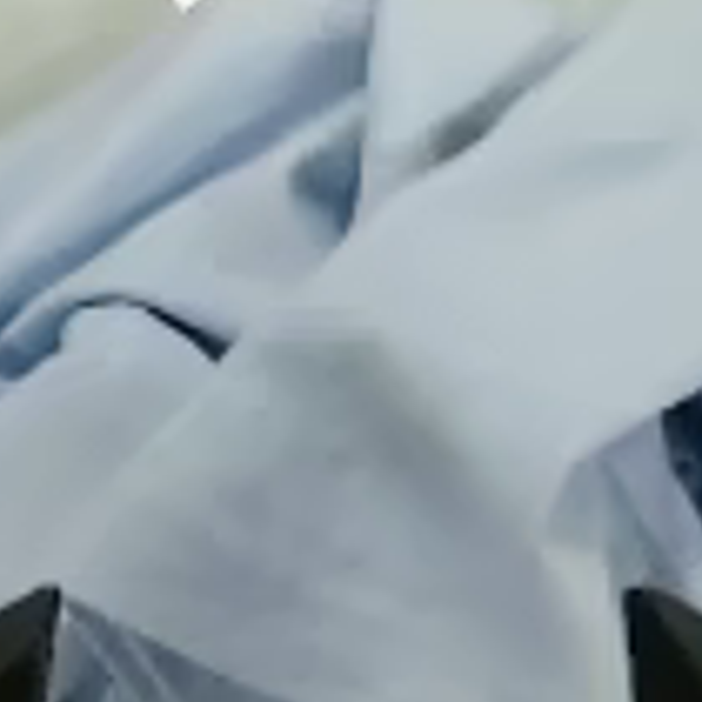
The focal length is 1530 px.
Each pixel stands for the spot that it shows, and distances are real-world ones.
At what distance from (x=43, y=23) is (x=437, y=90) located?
3.89 inches

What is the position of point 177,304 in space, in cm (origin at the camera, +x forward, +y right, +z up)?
(32.1, -3.6, 1.0)

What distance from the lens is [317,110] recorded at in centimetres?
33.9

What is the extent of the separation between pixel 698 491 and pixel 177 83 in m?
0.141

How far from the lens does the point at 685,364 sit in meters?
0.294

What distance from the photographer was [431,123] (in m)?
0.326

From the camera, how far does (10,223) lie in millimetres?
331

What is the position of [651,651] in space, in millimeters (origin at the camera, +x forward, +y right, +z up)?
(185, 36, -36)

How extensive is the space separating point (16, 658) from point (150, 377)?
14.3 centimetres

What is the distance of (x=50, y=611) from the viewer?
0.625ft

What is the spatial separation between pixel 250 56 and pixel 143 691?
0.138 meters

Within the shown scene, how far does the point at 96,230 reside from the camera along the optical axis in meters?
0.331

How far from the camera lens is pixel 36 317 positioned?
12.75 inches

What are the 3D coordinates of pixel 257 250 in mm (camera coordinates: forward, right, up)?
(326, -20, 21)

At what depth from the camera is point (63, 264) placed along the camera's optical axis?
1.084 feet

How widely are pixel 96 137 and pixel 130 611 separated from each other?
0.107 meters

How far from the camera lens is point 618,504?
299 millimetres
